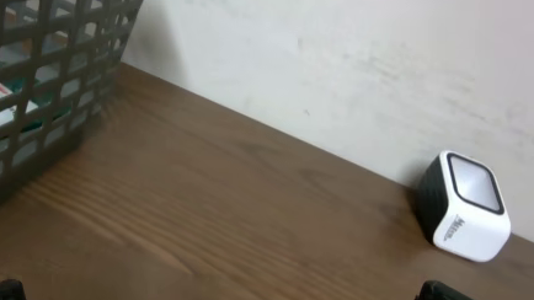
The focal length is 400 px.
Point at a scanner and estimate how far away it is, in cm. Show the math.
Position in the image: (466, 207)
Opposite edges: (417, 184), (509, 230)
Size in the image = √((509 − 417)² + (230 − 184)²) = 103 px
Physical size ≈ 12.7 cm
Depth = focal length × physical size ÷ size in the image = 400 × 12.7 ÷ 103 = 49.3 cm
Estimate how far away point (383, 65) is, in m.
0.56
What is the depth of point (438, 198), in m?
0.51
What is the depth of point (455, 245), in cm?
49.2
